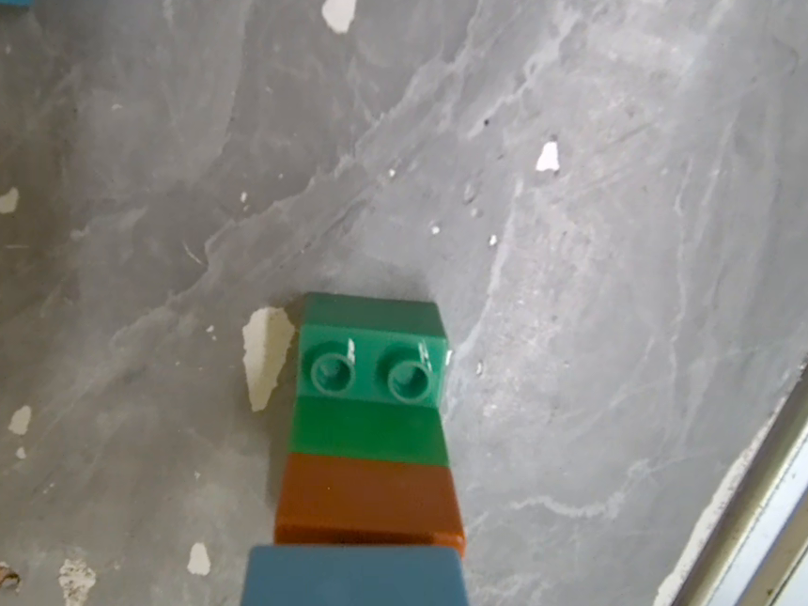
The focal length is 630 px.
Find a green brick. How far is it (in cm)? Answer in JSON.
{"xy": [374, 345], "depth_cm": 13.1}
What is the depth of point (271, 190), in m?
0.14
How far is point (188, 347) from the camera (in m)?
0.15
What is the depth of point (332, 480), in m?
0.11
